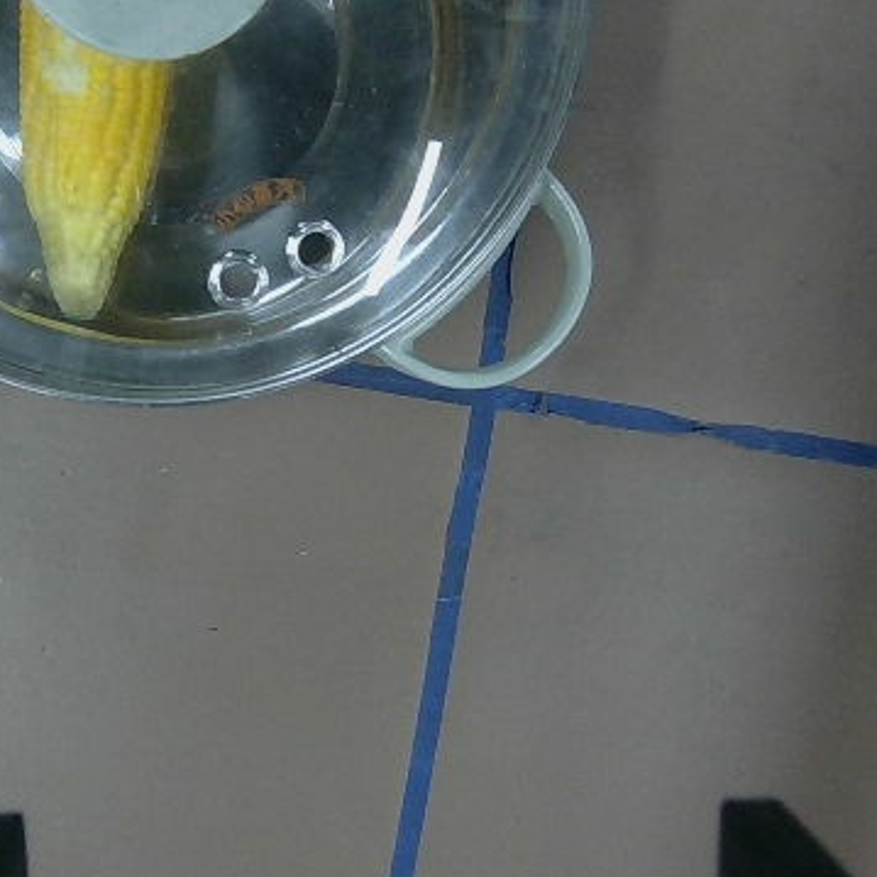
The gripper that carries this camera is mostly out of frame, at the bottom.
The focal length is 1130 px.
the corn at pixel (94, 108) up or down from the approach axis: Up.
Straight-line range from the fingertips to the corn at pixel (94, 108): 249 millimetres.
